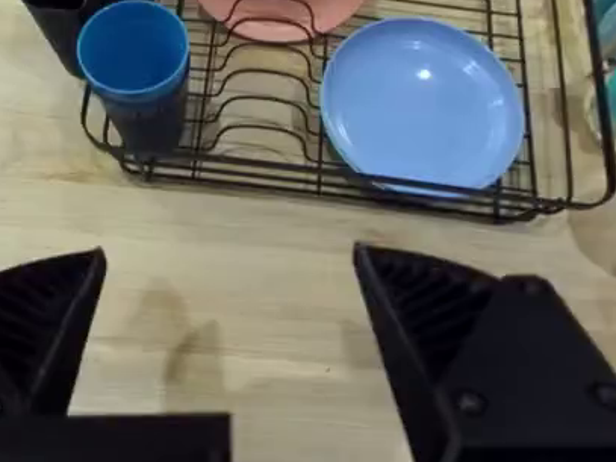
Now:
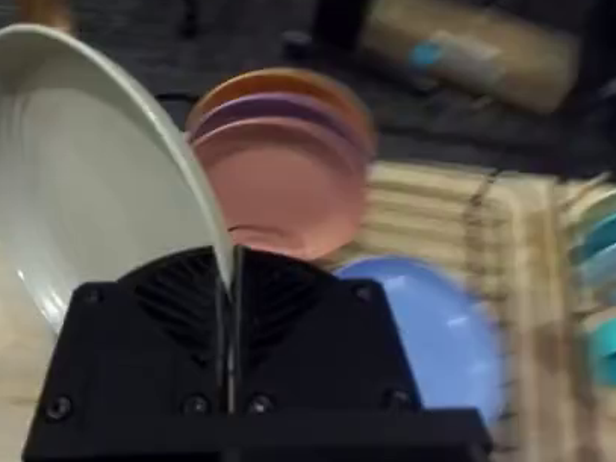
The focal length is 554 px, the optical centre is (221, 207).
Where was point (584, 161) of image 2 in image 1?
hidden
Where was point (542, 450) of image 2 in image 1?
[553, 196]
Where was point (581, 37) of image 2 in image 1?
out of view
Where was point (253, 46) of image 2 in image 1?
out of view
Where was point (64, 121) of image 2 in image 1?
out of view
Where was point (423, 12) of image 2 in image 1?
out of view
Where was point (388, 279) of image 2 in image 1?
[406, 40]
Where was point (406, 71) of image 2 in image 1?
out of view
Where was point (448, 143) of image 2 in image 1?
out of view
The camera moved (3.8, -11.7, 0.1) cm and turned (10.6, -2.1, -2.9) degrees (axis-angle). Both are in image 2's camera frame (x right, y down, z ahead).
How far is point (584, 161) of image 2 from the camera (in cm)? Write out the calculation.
In image 1: hidden, so can't triangulate
Depth by eye: about 180.9 cm
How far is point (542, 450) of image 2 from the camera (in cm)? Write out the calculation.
In image 1: (553, 196)
Lens distortion: small
With the camera's turn undone = (553, 196) rotated by (-10.6, 2.1, 2.9) degrees = (585, 318)
Shift in y = 318 - 450 = -132 px
Pixels from centre = 318 - 207 = 111 px
Depth = (focal length * move down - pixels from centre * move ahead) / shift = (554 * (-11.7) - 111 * 0.1) / (-132) = (-6481.8 - 11.1) / (-132) = -6492.9 / (-132) = 49.2 cm
